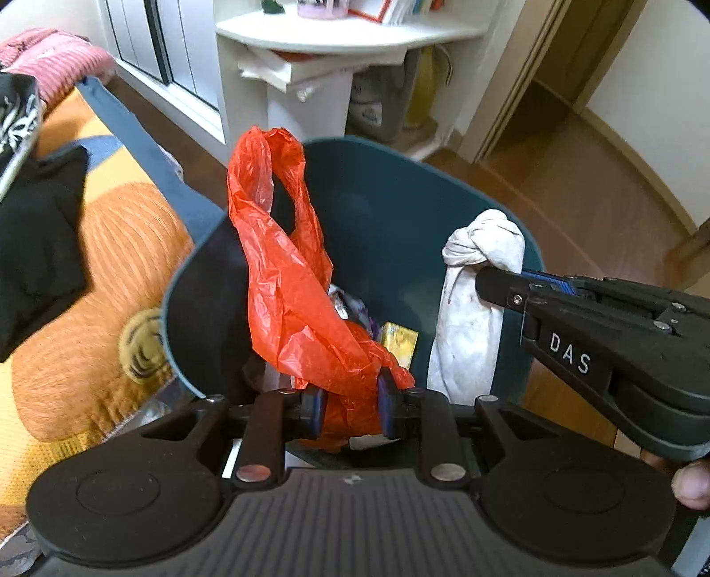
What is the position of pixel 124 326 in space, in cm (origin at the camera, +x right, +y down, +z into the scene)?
(-19.0, 2.3, 23.0)

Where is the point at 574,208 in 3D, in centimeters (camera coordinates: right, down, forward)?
(74.4, -30.2, 91.5)

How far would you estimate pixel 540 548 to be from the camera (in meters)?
0.036

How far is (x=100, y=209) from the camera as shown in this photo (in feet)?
0.812

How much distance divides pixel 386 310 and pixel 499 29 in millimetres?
710

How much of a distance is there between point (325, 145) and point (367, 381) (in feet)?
0.641

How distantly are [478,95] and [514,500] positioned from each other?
92.2cm

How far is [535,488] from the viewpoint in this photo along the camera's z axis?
0.051 metres

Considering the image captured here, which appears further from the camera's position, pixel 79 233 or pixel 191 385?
pixel 79 233

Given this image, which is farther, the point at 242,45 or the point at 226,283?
the point at 242,45

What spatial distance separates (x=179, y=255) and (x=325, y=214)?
141mm

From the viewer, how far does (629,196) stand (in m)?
1.057

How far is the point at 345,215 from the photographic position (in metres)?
0.319

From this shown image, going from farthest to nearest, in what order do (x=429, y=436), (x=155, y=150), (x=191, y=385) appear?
(x=155, y=150)
(x=191, y=385)
(x=429, y=436)

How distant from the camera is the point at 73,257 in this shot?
0.214 metres

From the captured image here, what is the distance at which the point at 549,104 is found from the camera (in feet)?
4.067

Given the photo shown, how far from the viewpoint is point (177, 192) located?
28.4cm

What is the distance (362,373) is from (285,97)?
0.591 meters

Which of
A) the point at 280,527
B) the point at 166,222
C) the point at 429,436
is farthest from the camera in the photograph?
the point at 166,222

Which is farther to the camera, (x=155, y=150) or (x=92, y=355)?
(x=155, y=150)

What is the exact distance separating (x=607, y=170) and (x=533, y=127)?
42.8 centimetres

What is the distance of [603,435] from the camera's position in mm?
620

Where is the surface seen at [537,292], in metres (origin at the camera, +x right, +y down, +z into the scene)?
(0.079, -0.003, 0.128)
